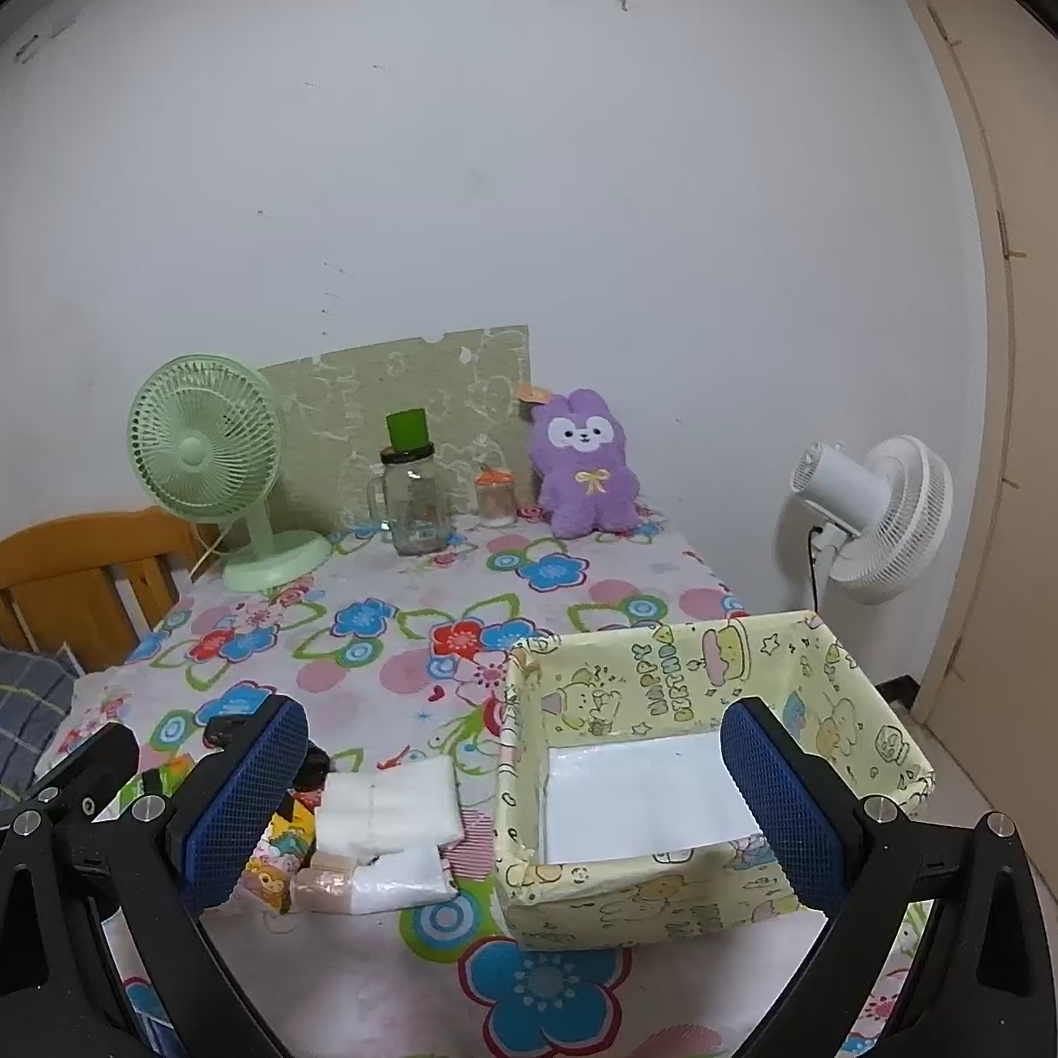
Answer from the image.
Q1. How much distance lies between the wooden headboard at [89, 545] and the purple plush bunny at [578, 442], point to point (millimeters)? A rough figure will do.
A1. 918 millimetres

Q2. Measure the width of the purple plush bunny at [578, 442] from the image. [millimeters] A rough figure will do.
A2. 121 millimetres

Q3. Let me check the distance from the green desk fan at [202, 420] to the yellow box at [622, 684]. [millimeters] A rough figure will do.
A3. 521 millimetres

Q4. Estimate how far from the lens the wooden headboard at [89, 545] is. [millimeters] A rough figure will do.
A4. 714 millimetres

